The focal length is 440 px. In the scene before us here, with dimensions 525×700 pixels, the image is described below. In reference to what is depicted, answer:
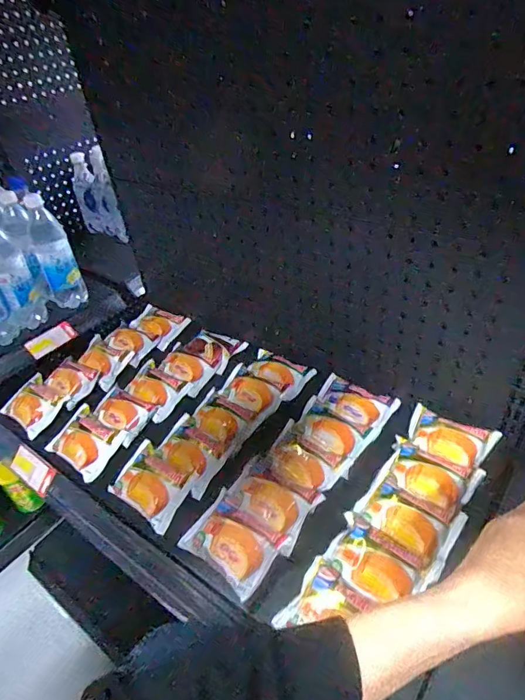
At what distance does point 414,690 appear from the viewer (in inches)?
14.97

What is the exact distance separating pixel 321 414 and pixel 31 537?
676 millimetres

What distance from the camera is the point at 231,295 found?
76.0cm

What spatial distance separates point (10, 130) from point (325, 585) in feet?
3.218

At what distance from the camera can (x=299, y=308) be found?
680 millimetres

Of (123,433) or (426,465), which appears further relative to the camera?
(123,433)

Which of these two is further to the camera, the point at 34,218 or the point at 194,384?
the point at 34,218

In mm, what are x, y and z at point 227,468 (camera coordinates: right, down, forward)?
(-44, 151, 561)

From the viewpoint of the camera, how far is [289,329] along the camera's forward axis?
70.5 centimetres

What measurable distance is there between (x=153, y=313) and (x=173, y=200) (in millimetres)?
217

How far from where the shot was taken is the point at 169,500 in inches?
20.56

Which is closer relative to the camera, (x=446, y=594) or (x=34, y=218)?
(x=446, y=594)

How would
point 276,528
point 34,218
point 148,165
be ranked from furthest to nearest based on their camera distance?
point 34,218 > point 148,165 > point 276,528

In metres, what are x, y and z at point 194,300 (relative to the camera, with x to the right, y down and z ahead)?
(-0.122, -0.089, 0.797)

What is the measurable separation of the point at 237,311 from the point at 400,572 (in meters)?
0.469

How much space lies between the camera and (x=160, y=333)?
0.793 metres

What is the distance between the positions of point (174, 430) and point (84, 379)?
0.631 feet

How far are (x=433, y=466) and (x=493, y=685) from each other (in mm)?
201

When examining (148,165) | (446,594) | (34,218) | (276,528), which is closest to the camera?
(446,594)

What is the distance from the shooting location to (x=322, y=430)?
22.64 inches

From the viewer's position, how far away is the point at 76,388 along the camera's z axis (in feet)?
2.216

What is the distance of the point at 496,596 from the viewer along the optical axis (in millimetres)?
300

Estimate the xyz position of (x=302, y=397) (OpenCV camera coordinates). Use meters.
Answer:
(0.057, 0.067, 0.631)
